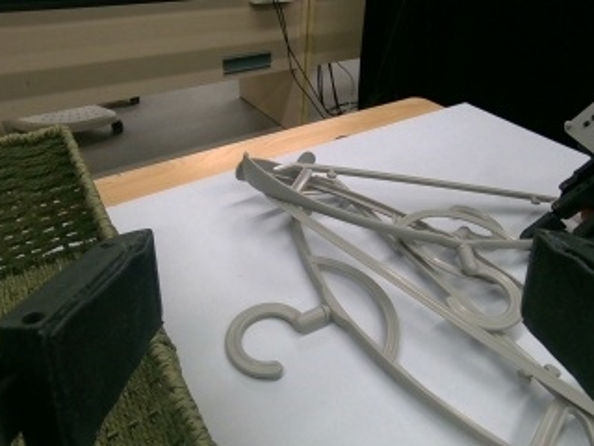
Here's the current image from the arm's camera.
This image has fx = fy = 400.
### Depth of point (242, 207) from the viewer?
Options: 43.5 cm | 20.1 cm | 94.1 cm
43.5 cm

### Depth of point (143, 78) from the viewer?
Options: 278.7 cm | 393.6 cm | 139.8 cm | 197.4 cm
139.8 cm

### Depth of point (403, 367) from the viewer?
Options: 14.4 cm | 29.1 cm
29.1 cm

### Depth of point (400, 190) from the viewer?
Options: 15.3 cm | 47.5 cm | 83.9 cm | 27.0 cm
47.5 cm

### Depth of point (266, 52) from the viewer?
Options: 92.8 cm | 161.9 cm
161.9 cm

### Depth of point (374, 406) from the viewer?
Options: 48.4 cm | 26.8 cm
26.8 cm

